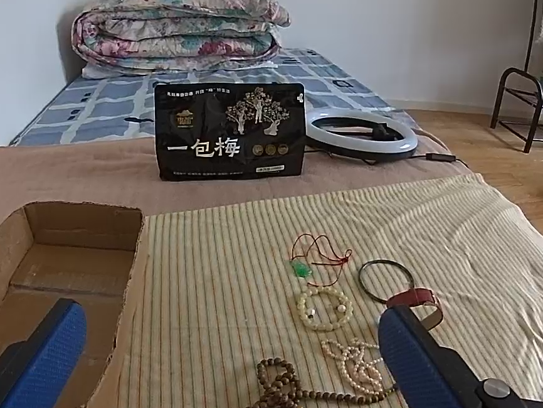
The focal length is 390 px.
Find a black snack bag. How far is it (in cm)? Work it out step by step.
Pixel: (214, 130)
Edge pixels: (155, 132), (304, 130)
Apparent span = √((304 − 155)² + (132 − 130)²) = 149 px
Physical span ≈ 23.4 cm
Distance from the camera = focal length × physical span / apparent span = 390 × 23.4 / 149 = 61.2 cm
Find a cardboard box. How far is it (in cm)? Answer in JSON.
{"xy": [82, 252], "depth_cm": 44.4}
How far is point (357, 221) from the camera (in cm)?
50.8
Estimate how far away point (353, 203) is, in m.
0.552
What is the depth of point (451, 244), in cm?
46.4
